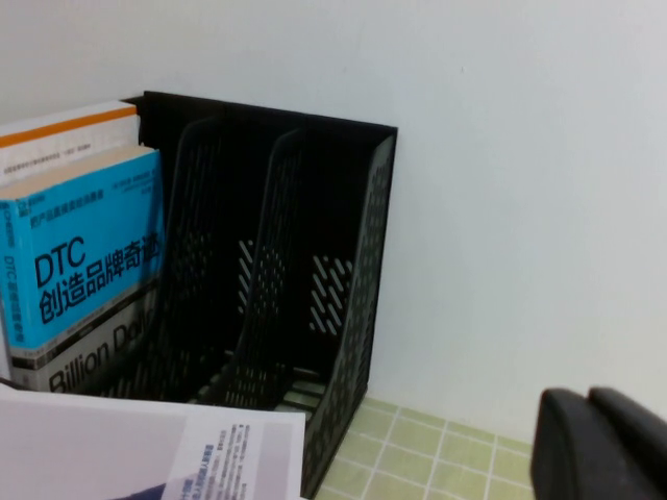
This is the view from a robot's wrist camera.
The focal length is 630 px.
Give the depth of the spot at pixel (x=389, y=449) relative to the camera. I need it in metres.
Along the camera's viewing axis, the spot at pixel (x=389, y=449) is 0.532 metres out.

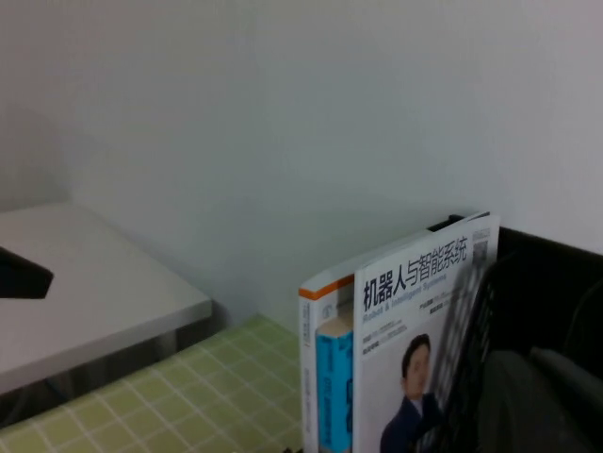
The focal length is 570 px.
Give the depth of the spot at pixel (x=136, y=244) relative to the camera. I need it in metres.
Along the camera's viewing axis, the spot at pixel (x=136, y=244) is 1.080 metres out.

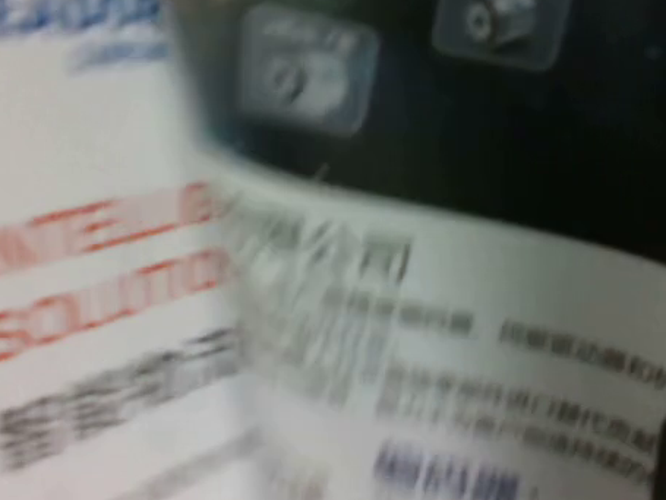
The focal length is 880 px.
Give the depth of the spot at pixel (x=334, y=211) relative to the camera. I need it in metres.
Along the camera's viewing axis, the spot at pixel (x=334, y=211) is 0.122 metres out.

